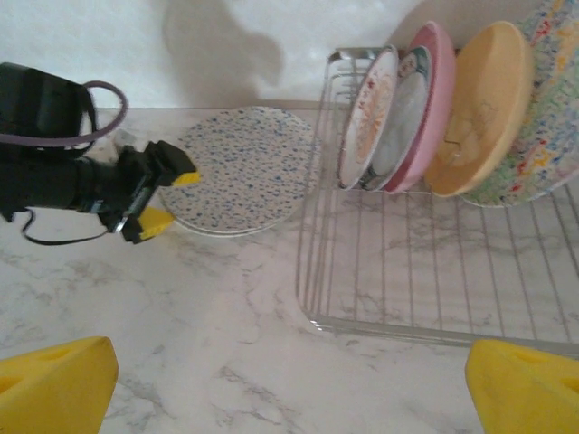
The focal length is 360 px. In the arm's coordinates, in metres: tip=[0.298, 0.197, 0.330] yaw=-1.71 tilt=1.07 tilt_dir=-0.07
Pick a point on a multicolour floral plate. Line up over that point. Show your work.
Multicolour floral plate: pixel (552, 108)
Spot straight below the gripper: below the picture
Offset right in the picture: about 0.251 m
Offset up in the picture: about 0.285 m
Picture right, in the arm's axes = (cos(yaw), sin(yaw)) = (cos(-1.71), sin(-1.71)) = (-0.139, -0.990)
Picture up, in the arm's axes = (-sin(yaw), cos(yaw)) = (0.990, -0.139)
Move = offset right * picture right + offset up * picture up = 0.251 * (-0.139, -0.990) + 0.285 * (0.990, -0.139) = (0.247, -0.288) m
New position = tip + move = (0.298, 0.197) + (0.247, -0.288) = (0.545, -0.091) m
Distance to move = sqrt(0.247^2 + (-0.288)^2) = 0.379 m
Lined up before moving (within 0.02 m)? 0.379 >= 0.02, so no
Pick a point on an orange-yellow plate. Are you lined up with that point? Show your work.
Orange-yellow plate: pixel (479, 108)
Spot straight below the gripper: below the picture
Offset right in the picture: about 0.190 m
Offset up in the picture: about 0.309 m
Picture right, in the arm's axes = (cos(yaw), sin(yaw)) = (cos(-1.71), sin(-1.71)) = (-0.139, -0.990)
Picture up, in the arm's axes = (-sin(yaw), cos(yaw)) = (0.990, -0.139)
Move = offset right * picture right + offset up * picture up = 0.190 * (-0.139, -0.990) + 0.309 * (0.990, -0.139) = (0.280, -0.231) m
New position = tip + move = (0.298, 0.197) + (0.280, -0.231) = (0.578, -0.034) m
Distance to move = sqrt(0.280^2 + (-0.231)^2) = 0.363 m
Lined up (within 0.02 m)? 0.363 >= 0.02, so no
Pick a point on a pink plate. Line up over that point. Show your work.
Pink plate: pixel (441, 81)
Spot straight below the gripper: below the picture
Offset right in the picture: about 0.128 m
Offset up in the picture: about 0.277 m
Picture right, in the arm's axes = (cos(yaw), sin(yaw)) = (cos(-1.71), sin(-1.71)) = (-0.139, -0.990)
Picture up, in the arm's axes = (-sin(yaw), cos(yaw)) = (0.990, -0.139)
Move = offset right * picture right + offset up * picture up = 0.128 * (-0.139, -0.990) + 0.277 * (0.990, -0.139) = (0.256, -0.165) m
New position = tip + move = (0.298, 0.197) + (0.256, -0.165) = (0.554, 0.032) m
Distance to move = sqrt(0.256^2 + (-0.165)^2) = 0.305 m
Lined up before moving (within 0.02 m)? 0.305 >= 0.02, so no
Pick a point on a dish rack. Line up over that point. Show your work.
Dish rack: pixel (425, 262)
Spot straight below the gripper: below the picture
Offset right in the picture: about 0.128 m
Offset up in the picture: about 0.195 m
Picture right, in the arm's axes = (cos(yaw), sin(yaw)) = (cos(-1.71), sin(-1.71)) = (-0.139, -0.990)
Picture up, in the arm's axes = (-sin(yaw), cos(yaw)) = (0.990, -0.139)
Move = offset right * picture right + offset up * picture up = 0.128 * (-0.139, -0.990) + 0.195 * (0.990, -0.139) = (0.175, -0.154) m
New position = tip + move = (0.298, 0.197) + (0.175, -0.154) = (0.473, 0.043) m
Distance to move = sqrt(0.175^2 + (-0.154)^2) = 0.233 m
Lined up before moving (within 0.02 m)? 0.233 >= 0.02, so no
